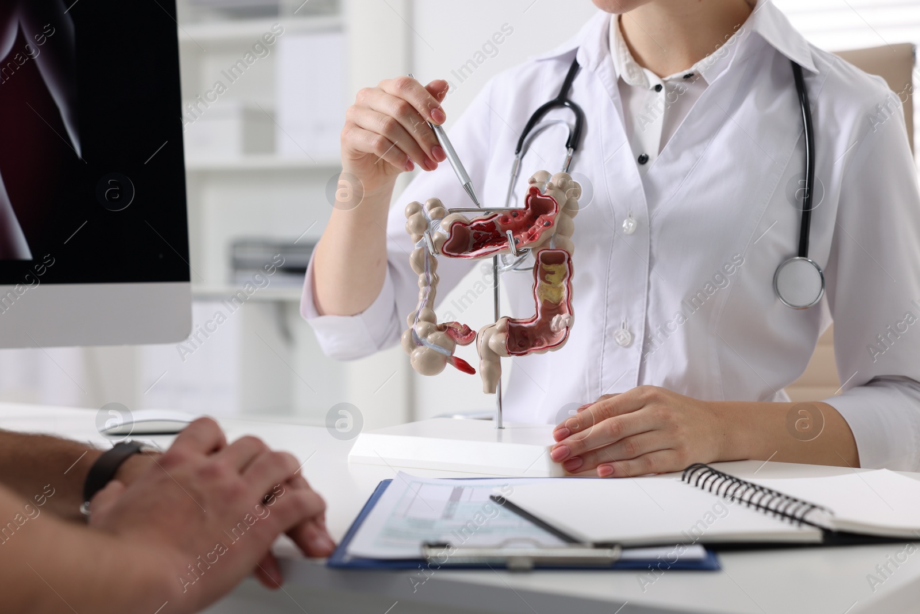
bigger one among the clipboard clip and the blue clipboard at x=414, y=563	the blue clipboard
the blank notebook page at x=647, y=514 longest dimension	0.240m
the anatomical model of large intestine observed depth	1.174m
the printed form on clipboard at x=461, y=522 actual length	0.265m
